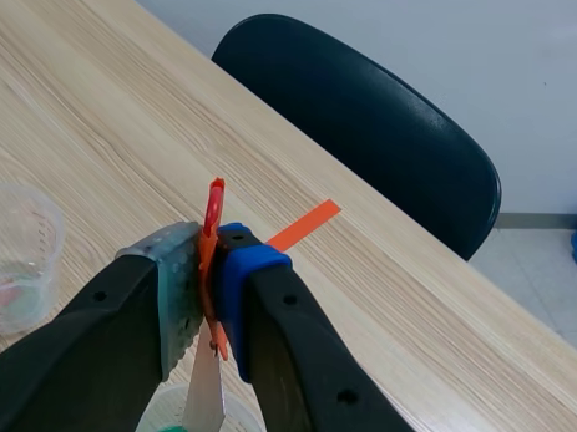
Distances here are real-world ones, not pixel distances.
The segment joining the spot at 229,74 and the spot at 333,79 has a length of 5.7 inches.
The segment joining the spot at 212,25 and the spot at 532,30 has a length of 27.5 inches.
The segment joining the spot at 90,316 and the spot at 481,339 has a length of 18.5 inches.
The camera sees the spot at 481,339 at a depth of 19.0 inches.
